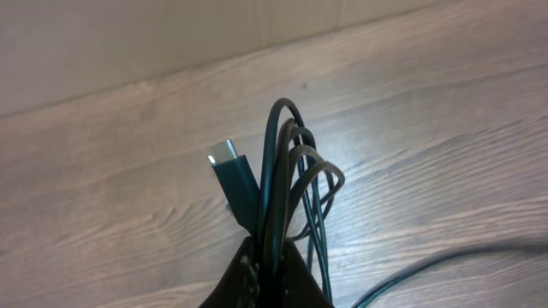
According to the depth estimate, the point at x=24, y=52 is 16.3 inches from the camera.
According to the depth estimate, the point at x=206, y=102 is 20.1 inches from the camera.
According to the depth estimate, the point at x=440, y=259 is 16.4 inches from the camera.
